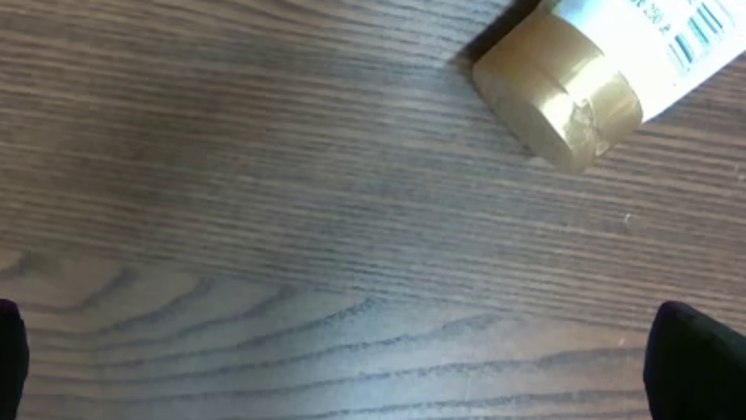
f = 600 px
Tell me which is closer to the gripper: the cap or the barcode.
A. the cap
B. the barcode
A
